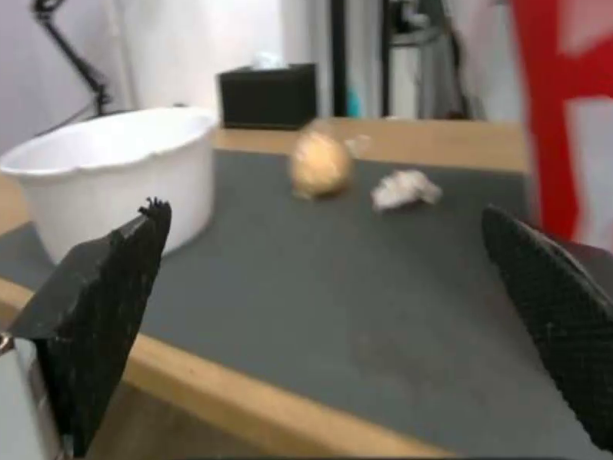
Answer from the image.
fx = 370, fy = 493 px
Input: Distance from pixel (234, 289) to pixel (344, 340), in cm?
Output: 11.8 centimetres
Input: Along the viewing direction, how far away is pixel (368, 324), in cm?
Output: 30.6 centimetres
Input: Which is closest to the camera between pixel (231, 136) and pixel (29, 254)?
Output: pixel (29, 254)
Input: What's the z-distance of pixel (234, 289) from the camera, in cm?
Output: 35.6 centimetres
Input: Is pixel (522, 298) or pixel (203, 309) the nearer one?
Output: pixel (522, 298)
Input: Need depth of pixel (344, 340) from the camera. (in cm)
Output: 29.4 centimetres
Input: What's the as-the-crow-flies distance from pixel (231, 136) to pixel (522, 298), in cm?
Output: 77.6 centimetres
